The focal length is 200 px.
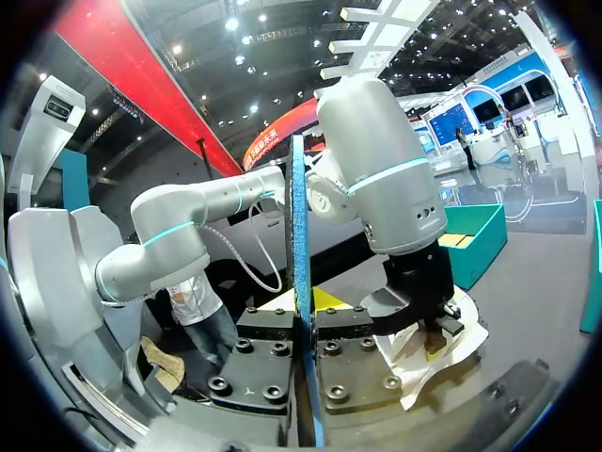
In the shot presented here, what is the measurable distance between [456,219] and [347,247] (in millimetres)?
2080

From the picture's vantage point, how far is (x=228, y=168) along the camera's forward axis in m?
6.548

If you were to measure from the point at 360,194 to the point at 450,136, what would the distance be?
24.250ft

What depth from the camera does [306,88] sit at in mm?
5620

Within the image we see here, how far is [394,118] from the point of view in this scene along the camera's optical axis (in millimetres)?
164

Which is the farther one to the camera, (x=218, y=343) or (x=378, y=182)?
(x=218, y=343)

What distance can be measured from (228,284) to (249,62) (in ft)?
17.762

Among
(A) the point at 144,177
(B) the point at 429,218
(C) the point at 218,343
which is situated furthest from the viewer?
(A) the point at 144,177

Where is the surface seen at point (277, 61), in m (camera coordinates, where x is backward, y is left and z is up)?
(-4.335, 0.802, 4.373)

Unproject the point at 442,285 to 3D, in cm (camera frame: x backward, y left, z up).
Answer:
(-17.2, -15.0, -7.5)

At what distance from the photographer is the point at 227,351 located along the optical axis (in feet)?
4.181

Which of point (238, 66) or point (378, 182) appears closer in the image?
point (378, 182)

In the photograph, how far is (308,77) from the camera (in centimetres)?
521.1

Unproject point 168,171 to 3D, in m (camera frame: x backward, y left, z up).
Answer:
(-5.627, 4.736, 1.571)

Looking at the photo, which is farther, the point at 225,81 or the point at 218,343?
the point at 225,81

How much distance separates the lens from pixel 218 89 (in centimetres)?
451.9

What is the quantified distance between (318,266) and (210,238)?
4.995 ft

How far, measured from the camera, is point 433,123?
18.423ft

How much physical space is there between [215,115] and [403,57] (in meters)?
6.744

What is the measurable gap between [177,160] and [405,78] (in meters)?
9.065

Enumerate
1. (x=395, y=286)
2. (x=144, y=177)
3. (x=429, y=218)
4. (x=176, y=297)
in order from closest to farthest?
(x=429, y=218)
(x=395, y=286)
(x=176, y=297)
(x=144, y=177)

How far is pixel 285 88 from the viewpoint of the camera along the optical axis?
17.518 ft

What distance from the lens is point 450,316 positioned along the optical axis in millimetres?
158
